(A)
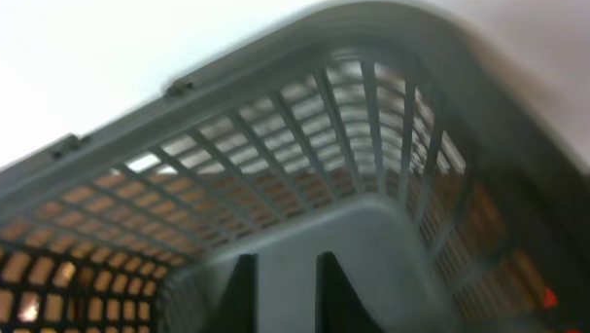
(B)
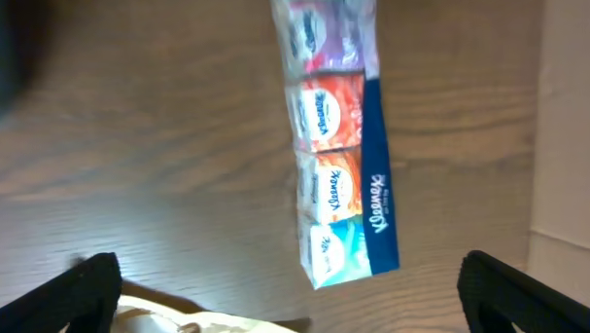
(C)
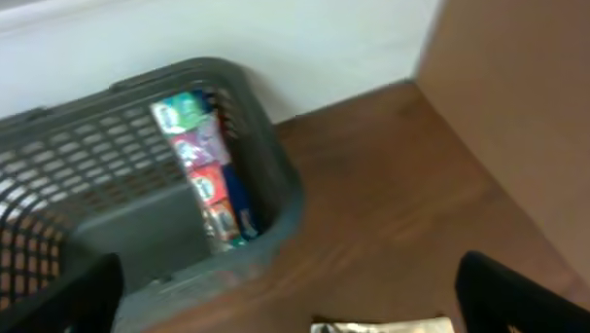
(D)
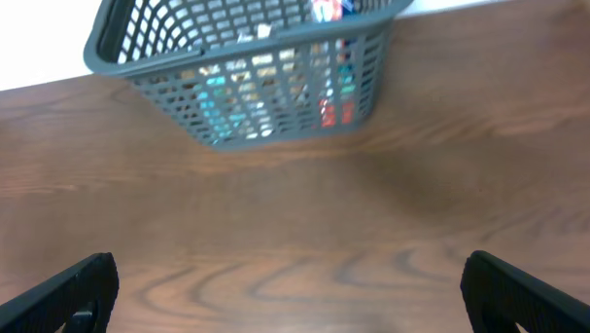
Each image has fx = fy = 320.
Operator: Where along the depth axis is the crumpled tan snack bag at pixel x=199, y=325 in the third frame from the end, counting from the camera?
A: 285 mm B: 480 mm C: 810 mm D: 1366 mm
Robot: A: 285 mm
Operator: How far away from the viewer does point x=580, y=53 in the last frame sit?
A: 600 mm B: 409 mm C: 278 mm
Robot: A: 600 mm
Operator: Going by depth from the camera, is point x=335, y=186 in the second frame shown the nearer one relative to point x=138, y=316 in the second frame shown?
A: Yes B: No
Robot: A: Yes
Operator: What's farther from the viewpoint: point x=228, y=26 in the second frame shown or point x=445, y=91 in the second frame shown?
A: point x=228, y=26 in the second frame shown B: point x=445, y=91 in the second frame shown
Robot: B: point x=445, y=91 in the second frame shown
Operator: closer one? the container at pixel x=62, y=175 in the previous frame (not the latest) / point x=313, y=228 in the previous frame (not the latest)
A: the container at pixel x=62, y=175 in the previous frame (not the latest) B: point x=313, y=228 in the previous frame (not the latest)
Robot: A: the container at pixel x=62, y=175 in the previous frame (not the latest)
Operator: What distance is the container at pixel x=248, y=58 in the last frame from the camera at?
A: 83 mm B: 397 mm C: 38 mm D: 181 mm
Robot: B: 397 mm
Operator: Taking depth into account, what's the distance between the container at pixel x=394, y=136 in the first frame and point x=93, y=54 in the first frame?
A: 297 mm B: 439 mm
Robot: A: 297 mm
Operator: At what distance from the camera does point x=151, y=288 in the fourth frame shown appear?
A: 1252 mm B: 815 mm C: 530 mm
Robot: C: 530 mm
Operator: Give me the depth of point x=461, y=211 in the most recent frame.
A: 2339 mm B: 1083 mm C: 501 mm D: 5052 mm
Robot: C: 501 mm
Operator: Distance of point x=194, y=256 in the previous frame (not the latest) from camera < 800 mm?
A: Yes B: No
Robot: A: Yes
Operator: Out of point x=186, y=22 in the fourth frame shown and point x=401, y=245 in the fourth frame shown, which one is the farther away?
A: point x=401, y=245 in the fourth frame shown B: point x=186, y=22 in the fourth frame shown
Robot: B: point x=186, y=22 in the fourth frame shown
